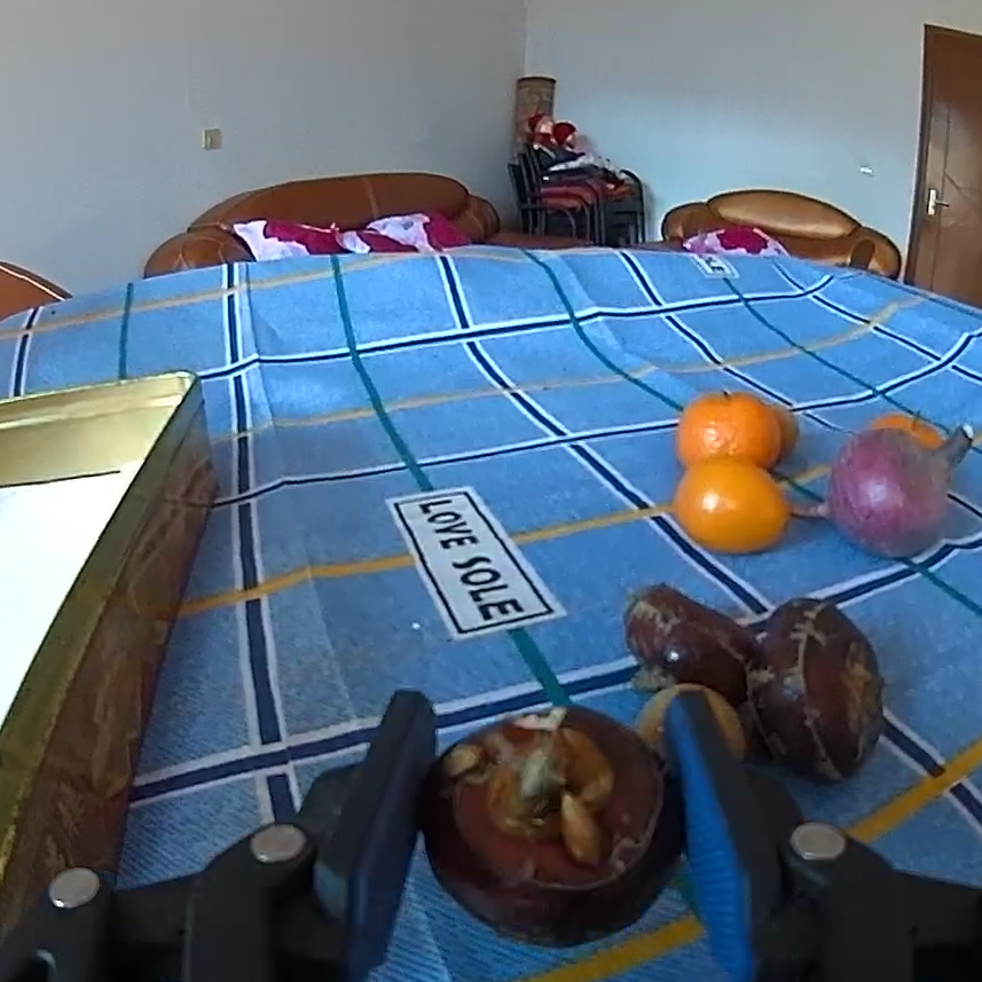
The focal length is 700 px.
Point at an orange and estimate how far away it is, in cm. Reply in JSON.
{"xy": [730, 508], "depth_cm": 24.1}
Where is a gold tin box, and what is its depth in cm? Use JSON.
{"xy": [49, 798], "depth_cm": 10.5}
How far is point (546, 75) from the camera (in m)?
3.987
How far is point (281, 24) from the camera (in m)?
2.378
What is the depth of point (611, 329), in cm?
48.0
